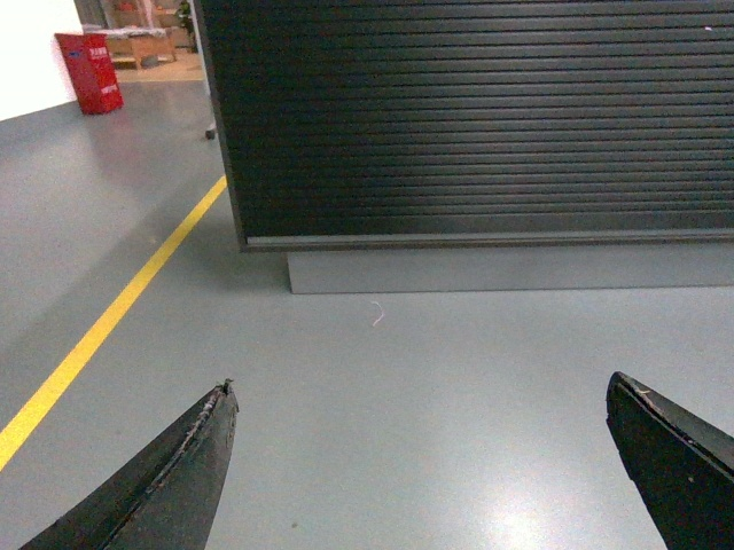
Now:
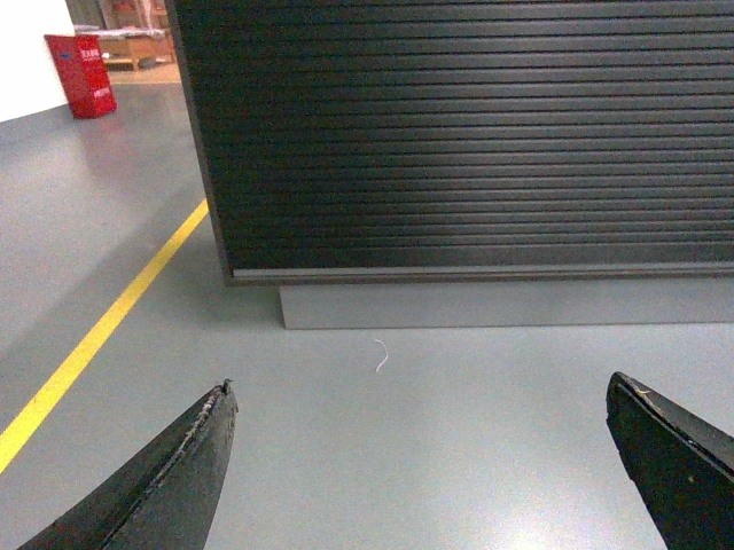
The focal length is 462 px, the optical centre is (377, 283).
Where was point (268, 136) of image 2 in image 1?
[280, 118]
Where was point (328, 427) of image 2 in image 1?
[332, 371]
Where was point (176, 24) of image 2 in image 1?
[202, 21]
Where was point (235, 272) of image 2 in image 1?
[249, 239]
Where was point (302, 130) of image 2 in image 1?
[309, 112]
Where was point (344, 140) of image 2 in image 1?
[346, 121]
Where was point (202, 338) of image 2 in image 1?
[218, 302]
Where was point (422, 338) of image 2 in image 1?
[415, 301]
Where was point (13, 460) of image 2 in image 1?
[61, 397]
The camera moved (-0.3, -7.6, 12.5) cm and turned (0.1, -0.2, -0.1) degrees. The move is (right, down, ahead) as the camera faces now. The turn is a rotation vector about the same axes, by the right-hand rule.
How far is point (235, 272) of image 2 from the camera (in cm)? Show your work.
In image 1: (249, 239)
Lens distortion: small
Without the rotation = (249, 239) rotated by (-0.1, 0.2, 0.1) degrees = (251, 240)
Disparity in y = 240 − 272 = -32 px
Pixels from centre = 240 − 283 = -43 px
Depth = (focal length × move down − pixels from centre × move ahead) ÷ disparity = (462 × (-7.6) − (-43) × 12.5) ÷ (-32) = (-3511.2 − (-537.5)) ÷ (-32) = -2973.7 ÷ (-32) = 92.9 cm
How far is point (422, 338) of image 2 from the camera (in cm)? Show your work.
In image 1: (415, 301)
Lens distortion: small
Without the rotation = (415, 301) rotated by (-0.1, 0.2, 0.1) degrees = (417, 302)
Disparity in y = 302 − 338 = -36 px
Pixels from centre = 302 − 283 = 19 px
Depth = (focal length × move down − pixels from centre × move ahead) ÷ disparity = (462 × (-7.6) − 19 × 12.5) ÷ (-36) = (-3511.2 − 237.5) ÷ (-36) = -3748.7 ÷ (-36) = 104.1 cm
